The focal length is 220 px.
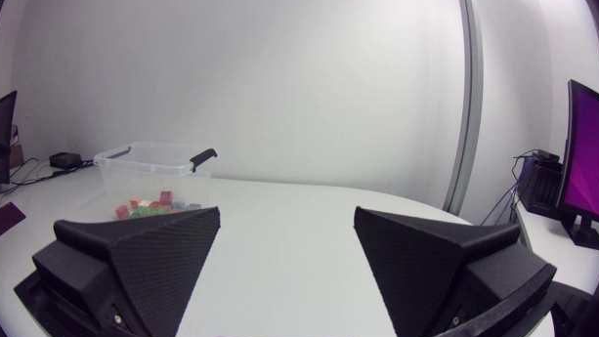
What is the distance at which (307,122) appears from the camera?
2.499ft

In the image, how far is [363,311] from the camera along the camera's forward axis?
28.8 centimetres

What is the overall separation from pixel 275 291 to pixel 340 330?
12.7cm

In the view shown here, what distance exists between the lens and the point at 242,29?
65.5 cm

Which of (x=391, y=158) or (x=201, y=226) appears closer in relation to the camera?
(x=201, y=226)

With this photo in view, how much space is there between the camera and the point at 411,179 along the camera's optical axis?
829 millimetres

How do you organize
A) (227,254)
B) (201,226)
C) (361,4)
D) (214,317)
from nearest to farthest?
1. (201,226)
2. (214,317)
3. (227,254)
4. (361,4)

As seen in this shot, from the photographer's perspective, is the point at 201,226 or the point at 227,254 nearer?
the point at 201,226

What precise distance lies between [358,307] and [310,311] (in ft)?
0.252

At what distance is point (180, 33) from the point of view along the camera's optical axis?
0.645m

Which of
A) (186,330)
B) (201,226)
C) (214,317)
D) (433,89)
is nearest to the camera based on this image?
(201,226)

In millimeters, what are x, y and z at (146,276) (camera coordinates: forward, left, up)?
(47, 43, -32)

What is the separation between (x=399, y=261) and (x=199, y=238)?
7.5 cm

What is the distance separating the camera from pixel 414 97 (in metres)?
0.733

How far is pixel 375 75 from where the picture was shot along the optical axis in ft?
2.337

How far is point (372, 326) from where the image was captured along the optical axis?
25.6 cm

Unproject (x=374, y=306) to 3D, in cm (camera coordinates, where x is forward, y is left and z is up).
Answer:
(29.6, -12.3, -22.5)

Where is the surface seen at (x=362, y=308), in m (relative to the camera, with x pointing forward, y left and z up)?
(0.294, -0.101, -0.224)

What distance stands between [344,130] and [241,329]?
2.238 ft

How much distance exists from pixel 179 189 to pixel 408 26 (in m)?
0.910

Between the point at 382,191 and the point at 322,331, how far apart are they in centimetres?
67.4

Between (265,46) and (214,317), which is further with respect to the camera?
(265,46)

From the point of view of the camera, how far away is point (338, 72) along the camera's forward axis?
0.710 metres
